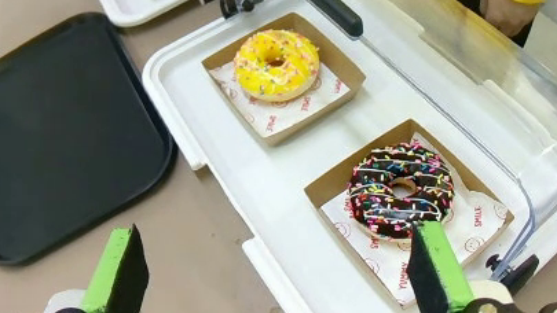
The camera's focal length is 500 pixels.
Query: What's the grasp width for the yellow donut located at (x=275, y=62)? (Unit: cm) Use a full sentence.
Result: The real-world width of the yellow donut located at (x=275, y=62) is close to 9.3 centimetres.
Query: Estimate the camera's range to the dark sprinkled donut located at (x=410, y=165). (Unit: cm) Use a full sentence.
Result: The dark sprinkled donut located at (x=410, y=165) sits 45.7 centimetres from the camera.
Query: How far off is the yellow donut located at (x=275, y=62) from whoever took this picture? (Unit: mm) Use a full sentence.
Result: The camera sees the yellow donut located at (x=275, y=62) at a depth of 574 millimetres.
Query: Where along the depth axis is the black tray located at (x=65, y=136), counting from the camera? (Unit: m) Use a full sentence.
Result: Relative to the camera, the black tray located at (x=65, y=136) sits at a depth of 0.587 metres.
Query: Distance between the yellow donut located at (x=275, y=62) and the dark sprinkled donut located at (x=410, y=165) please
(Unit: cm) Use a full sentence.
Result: The distance of the yellow donut located at (x=275, y=62) from the dark sprinkled donut located at (x=410, y=165) is about 20.3 centimetres.
